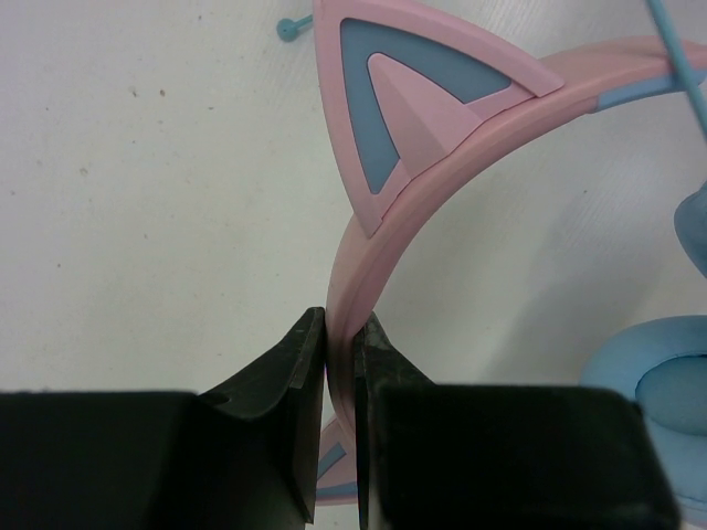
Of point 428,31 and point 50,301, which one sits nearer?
point 428,31

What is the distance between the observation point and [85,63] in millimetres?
380

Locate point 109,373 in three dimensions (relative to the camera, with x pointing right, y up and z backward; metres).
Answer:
(-0.247, -0.108, -0.430)

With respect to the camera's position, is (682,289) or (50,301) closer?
(682,289)

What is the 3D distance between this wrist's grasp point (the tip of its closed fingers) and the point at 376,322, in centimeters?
2.6

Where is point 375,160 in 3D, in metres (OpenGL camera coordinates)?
(0.005, 0.025, -0.101)

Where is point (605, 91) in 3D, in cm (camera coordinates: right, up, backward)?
(5.3, 3.7, -9.0)

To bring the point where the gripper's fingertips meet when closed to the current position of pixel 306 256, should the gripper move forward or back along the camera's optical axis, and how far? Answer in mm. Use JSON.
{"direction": "forward", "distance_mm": 230}

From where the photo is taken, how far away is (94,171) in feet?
1.30

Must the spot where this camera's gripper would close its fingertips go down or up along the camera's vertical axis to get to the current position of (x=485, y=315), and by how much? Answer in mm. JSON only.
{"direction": "down", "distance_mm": 25}

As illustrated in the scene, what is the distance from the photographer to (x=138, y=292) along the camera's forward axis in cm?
40.9

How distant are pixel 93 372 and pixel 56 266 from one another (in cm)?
11.1

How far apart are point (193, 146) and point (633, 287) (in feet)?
1.27

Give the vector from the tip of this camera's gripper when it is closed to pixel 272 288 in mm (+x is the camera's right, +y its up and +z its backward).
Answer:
(-69, -4, -239)

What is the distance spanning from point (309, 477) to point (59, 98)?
43.6 cm

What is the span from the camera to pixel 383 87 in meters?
0.10

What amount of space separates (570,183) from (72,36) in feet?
1.46

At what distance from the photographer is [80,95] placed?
1.264 feet

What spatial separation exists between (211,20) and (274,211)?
0.543ft

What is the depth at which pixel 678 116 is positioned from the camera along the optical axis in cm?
32.3

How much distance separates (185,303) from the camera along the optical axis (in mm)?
404

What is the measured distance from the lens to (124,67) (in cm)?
37.5

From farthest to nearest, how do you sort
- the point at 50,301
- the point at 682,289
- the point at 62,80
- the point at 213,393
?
the point at 50,301 > the point at 62,80 > the point at 682,289 > the point at 213,393

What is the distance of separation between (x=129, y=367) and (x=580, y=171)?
0.45 m

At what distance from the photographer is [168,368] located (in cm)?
41.8

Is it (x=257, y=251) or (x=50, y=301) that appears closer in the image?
(x=257, y=251)

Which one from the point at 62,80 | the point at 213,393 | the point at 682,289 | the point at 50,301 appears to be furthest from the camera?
the point at 50,301
